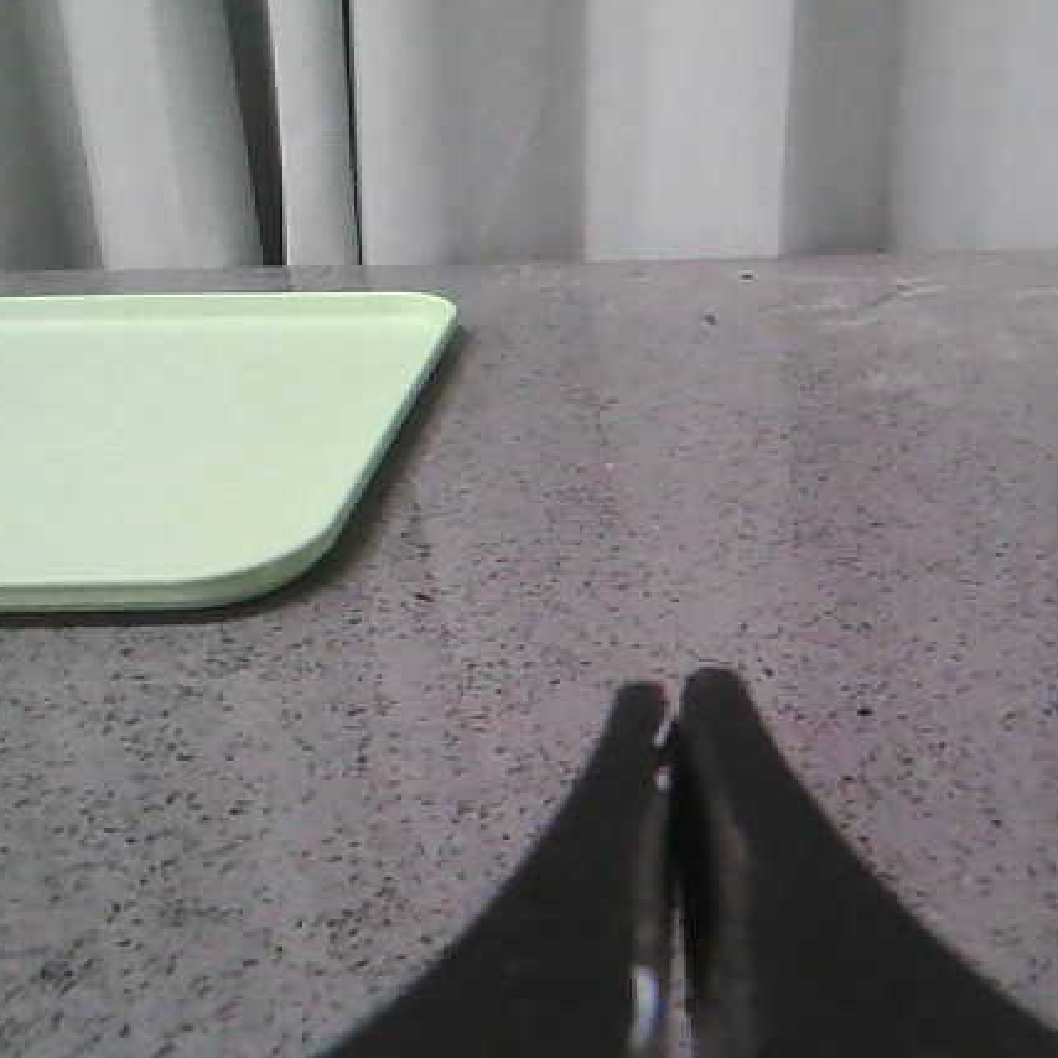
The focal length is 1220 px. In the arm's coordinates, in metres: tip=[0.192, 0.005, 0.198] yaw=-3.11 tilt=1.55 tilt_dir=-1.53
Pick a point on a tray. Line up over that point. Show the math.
Tray: pixel (125, 449)
Where the gripper would land: below the picture
Offset right in the picture ≈ -0.201 m
Offset up in the picture ≈ 0.291 m
Picture right, in the arm's axes = (cos(yaw), sin(yaw)) = (cos(-3.11), sin(-3.11)) = (-1.000, -0.032)
Picture up, in the arm's axes = (-sin(yaw), cos(yaw)) = (0.032, -1.000)
Move = offset right · picture right + offset up · picture up = -0.201 · (-1.000, -0.032) + 0.291 · (0.032, -1.000) = (0.210, -0.285) m
Target = tip + move = (0.192, 0.005) + (0.210, -0.285) = (0.402, -0.280) m
Distance to move = √(0.210² + (-0.285)²) = 0.354 m
Lined up already (within 0.02 m)? 0.354 ≥ 0.02, so no
